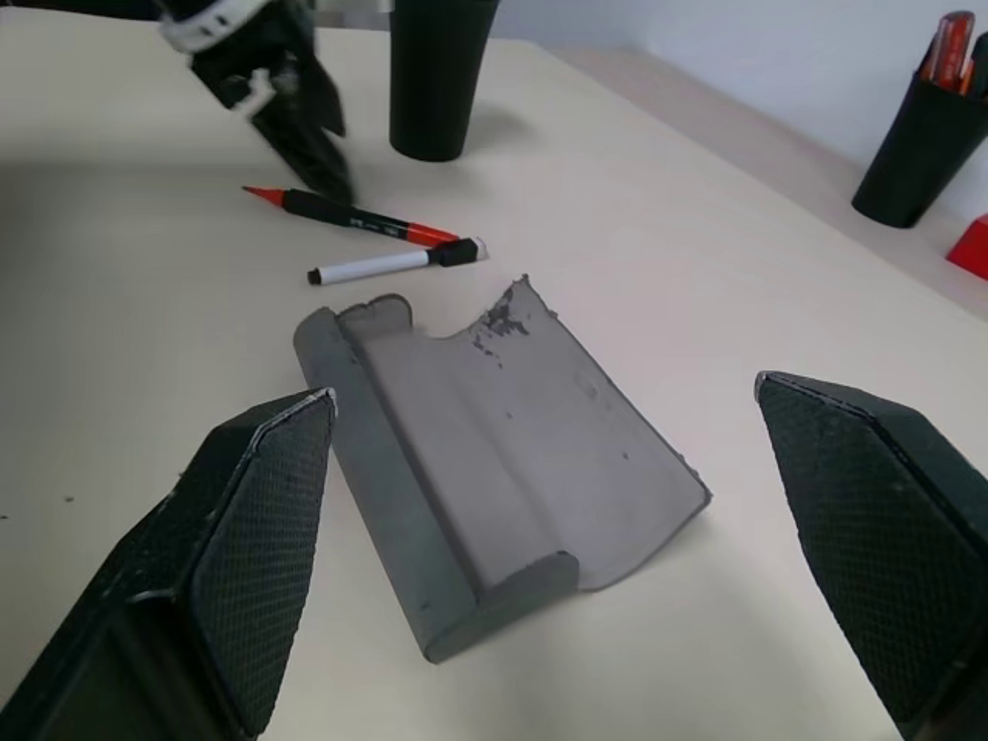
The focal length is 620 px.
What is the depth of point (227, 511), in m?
0.064
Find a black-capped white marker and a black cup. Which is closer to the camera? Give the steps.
Black-capped white marker: pixel (468, 250), depth ≈ 37.8 cm
Black cup: pixel (434, 104), depth ≈ 45.3 cm
Compare the depths: 37.8 < 45.3
Closer to the camera: black-capped white marker
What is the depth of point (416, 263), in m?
0.365
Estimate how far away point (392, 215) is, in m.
0.410
